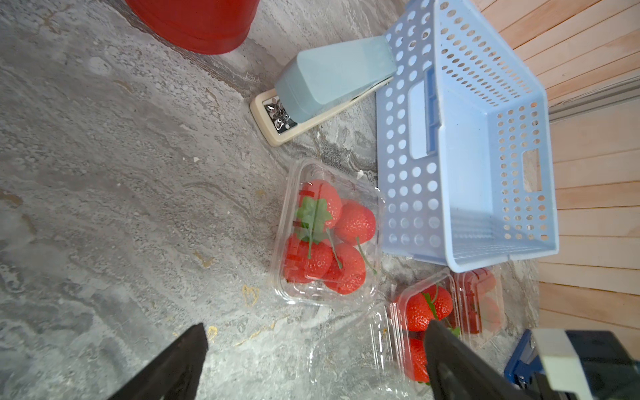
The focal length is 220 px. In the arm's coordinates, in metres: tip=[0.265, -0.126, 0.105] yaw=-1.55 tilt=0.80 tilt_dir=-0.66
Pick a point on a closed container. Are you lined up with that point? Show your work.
Closed container: at (329, 239)
Where the gripper would land if it went straight down: (248, 288)
Gap right in the image: about 0.049 m
Gap up in the image: about 0.034 m
Image right, in the arm's axes = (cos(yaw), sin(yaw)) = (cos(-1.55), sin(-1.55)) = (0.021, -1.000)
Image up, in the arm's axes = (-sin(yaw), cos(yaw)) = (1.000, 0.021)
Move = gap right * image right + gap up * image up = 0.049 * (0.021, -1.000) + 0.034 * (1.000, 0.021) = (0.035, -0.048) m
Target = tip + move = (0.265, -0.126) + (0.035, -0.048) = (0.300, -0.174) m
Distance to move = sqrt(0.035^2 + (-0.048)^2) = 0.059 m
Lined up (within 0.02 m)? 0.059 >= 0.02, so no
